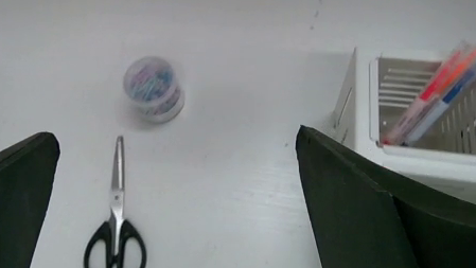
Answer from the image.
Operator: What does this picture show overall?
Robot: A white surface seen from a gripper's camera, with a few stationery-type items on it and dark gripper fingers at the left and right edges.
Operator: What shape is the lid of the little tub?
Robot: Round
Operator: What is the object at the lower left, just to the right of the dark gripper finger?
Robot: It is a pair of scissors with black handles.
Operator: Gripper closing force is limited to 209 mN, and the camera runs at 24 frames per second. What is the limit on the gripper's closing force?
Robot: 209 mN
Operator: How close are the fingertips to the white container located at x=428, y=154, distance-wise (metres)? Roughly is fine. Digits only.
Robot: 0.22
Operator: The scissors located at x=115, y=236, left of the hand or right of it?
Robot: left
